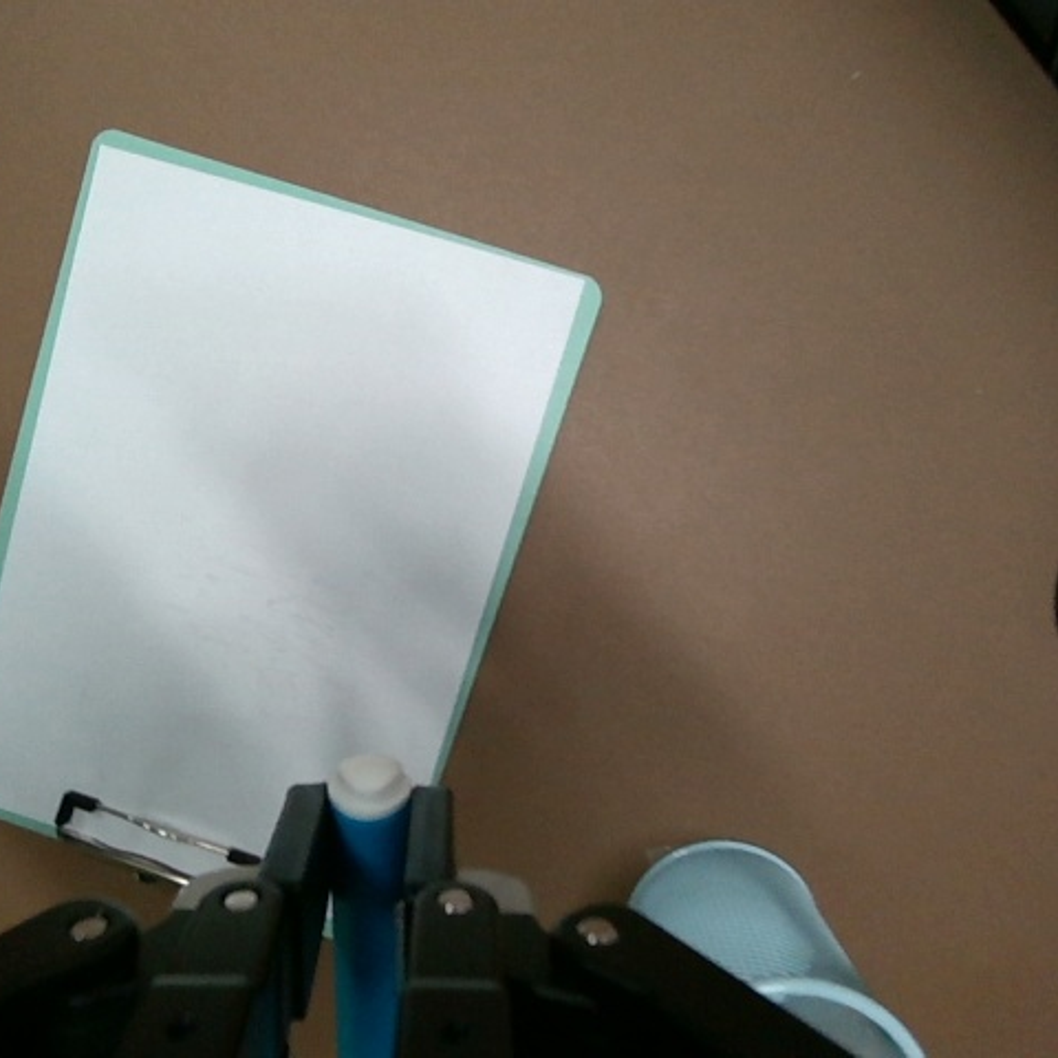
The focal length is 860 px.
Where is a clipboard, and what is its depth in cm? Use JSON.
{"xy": [300, 391], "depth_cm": 35.9}
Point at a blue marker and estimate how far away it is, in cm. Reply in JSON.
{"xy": [369, 792], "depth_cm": 14.6}
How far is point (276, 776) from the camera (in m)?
0.38
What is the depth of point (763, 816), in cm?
36.2
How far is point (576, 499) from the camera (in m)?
0.35
